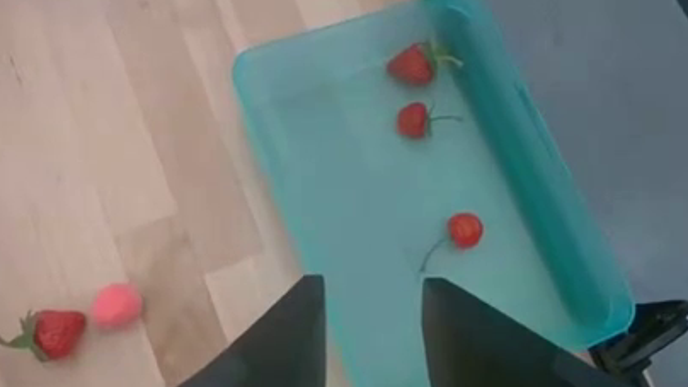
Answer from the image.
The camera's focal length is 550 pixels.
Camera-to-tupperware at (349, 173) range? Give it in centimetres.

41.5 centimetres

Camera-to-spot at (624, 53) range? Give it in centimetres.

160.7 centimetres

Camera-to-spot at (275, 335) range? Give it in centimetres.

7.7 centimetres

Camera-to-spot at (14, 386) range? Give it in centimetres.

33.2 centimetres

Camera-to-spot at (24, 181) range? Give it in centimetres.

36.8 centimetres

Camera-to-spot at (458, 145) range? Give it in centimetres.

43.7 centimetres

